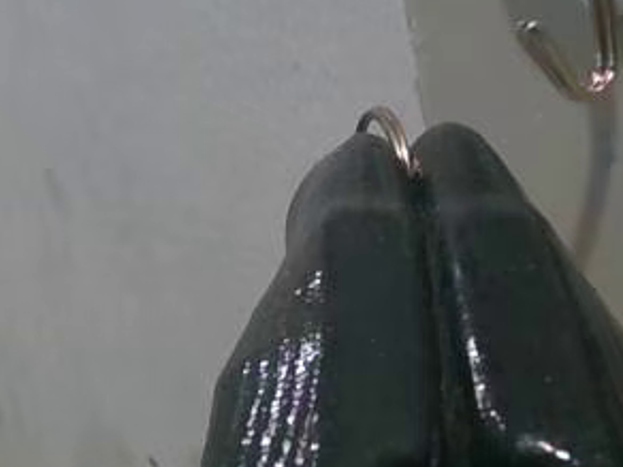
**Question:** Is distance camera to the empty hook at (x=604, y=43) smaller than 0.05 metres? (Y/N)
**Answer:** N

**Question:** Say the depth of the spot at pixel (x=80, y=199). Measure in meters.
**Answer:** I'd estimate 0.349 metres.

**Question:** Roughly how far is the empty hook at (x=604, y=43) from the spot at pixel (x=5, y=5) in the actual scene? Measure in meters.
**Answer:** That's roughly 0.307 metres.

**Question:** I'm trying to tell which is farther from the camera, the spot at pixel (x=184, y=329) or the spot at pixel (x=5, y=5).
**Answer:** The spot at pixel (x=5, y=5).

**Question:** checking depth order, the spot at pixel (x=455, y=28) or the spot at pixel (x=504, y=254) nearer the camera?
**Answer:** That would be the spot at pixel (x=504, y=254).

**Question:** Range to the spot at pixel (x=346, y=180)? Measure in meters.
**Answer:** I'd say 0.082 metres.

